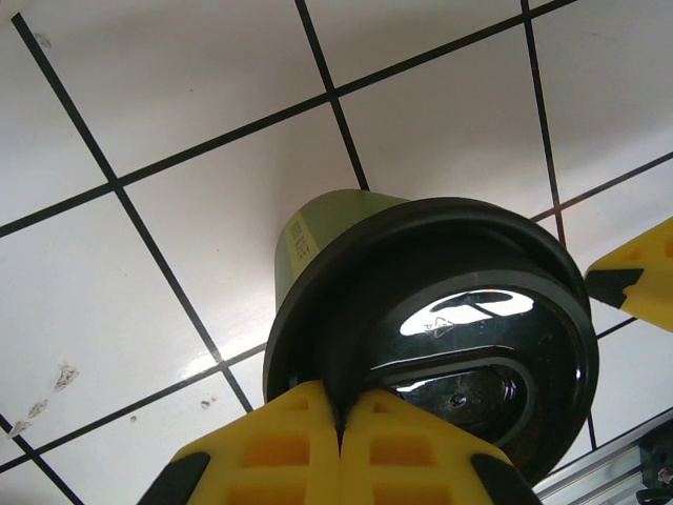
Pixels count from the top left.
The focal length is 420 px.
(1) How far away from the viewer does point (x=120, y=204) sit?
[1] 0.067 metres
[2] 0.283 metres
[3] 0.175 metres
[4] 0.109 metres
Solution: [3] 0.175 metres
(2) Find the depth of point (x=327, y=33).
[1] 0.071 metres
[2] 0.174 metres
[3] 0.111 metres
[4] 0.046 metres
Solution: [2] 0.174 metres
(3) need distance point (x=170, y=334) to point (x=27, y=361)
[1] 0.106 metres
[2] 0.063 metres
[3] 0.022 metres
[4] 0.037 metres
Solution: [2] 0.063 metres
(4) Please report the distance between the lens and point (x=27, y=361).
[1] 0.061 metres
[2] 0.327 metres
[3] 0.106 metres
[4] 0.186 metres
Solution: [4] 0.186 metres
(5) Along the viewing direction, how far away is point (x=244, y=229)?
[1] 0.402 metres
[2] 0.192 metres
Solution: [2] 0.192 metres
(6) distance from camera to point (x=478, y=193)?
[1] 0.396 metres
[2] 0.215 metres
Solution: [2] 0.215 metres
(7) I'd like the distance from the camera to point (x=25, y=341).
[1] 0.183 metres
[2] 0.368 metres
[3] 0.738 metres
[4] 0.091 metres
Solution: [1] 0.183 metres
